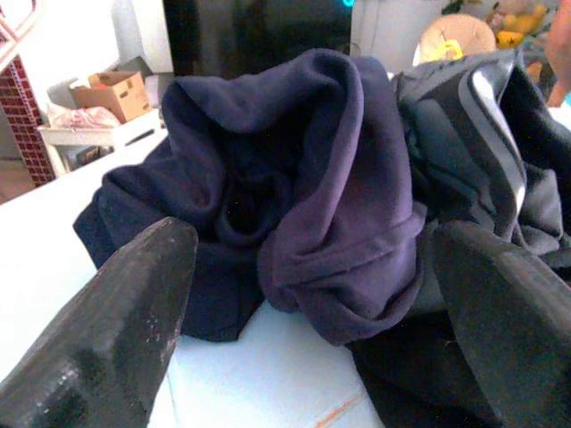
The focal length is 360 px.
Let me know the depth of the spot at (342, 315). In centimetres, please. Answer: About 11.9 cm from the camera.
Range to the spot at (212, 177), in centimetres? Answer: About 15.8 cm.
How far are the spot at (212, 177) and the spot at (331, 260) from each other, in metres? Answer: They're about 0.070 m apart.
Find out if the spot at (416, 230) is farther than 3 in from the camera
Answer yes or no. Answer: Yes
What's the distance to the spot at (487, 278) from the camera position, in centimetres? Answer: The depth is 7.5 cm.
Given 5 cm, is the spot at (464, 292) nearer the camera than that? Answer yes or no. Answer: No
